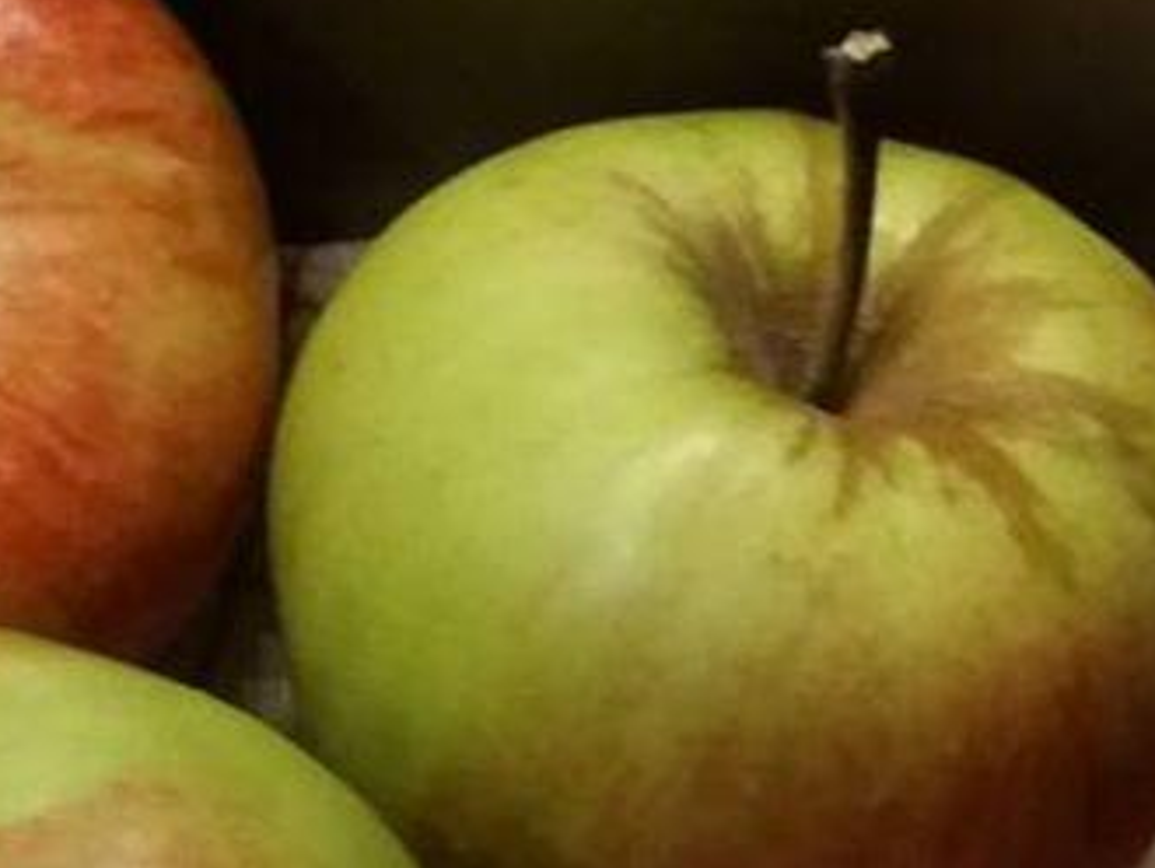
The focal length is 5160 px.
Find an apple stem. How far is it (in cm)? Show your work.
Location: (852, 215)
Endpoints: (831, 411), (862, 33)
Size in pixels = √((862 - 831)² + (411 - 33)²) = 379 px
Actual size ≈ 2.8 cm
Depth = focal length · actual size / size in pixels = 5160 · 2.8 / 379 = 38.1 cm
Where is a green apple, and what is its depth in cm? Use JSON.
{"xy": [757, 565], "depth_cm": 38.1}
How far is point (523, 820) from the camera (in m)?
0.39
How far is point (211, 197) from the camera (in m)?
0.42
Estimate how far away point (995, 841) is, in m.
0.39
